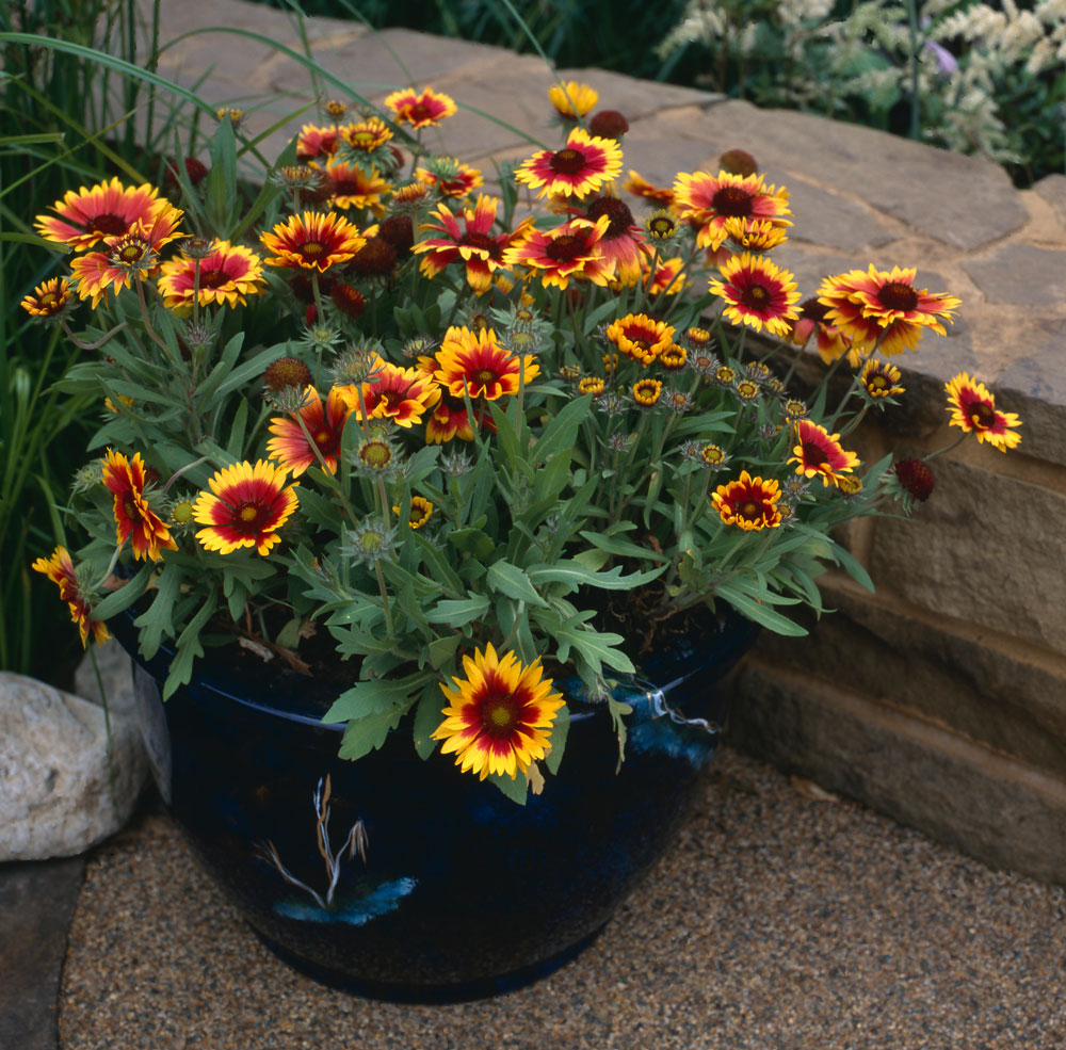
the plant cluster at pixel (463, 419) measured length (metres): 0.58
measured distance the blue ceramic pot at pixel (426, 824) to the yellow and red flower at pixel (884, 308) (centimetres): 42
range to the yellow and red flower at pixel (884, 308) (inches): 43
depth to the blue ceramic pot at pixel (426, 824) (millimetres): 1111
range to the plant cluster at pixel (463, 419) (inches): 44
